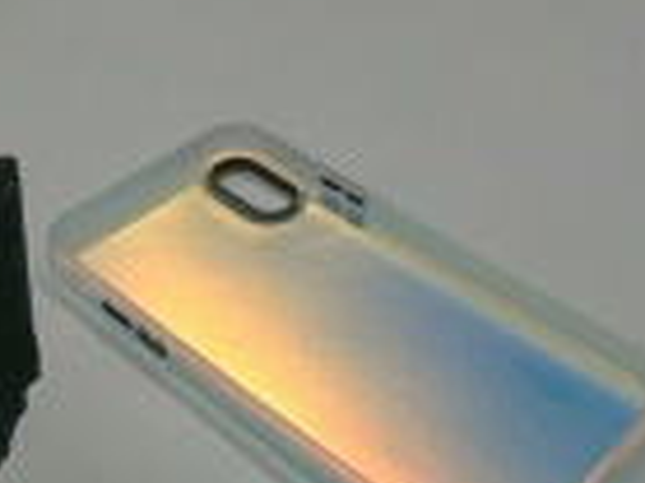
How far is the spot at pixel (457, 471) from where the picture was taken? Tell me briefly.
Estimated at 21.7 cm.
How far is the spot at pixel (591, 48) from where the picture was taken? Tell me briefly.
Estimated at 35.7 cm.
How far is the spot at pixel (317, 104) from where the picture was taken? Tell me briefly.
Estimated at 32.6 cm.
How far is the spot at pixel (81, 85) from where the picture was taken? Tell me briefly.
Estimated at 33.4 cm.
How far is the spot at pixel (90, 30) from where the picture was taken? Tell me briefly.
Estimated at 36.4 cm.
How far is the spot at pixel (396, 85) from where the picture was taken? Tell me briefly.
Estimated at 33.7 cm.
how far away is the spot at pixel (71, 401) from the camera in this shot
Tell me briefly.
Roughly 23.0 cm.
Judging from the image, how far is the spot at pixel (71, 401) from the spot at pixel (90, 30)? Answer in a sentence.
My estimate is 17.8 cm.
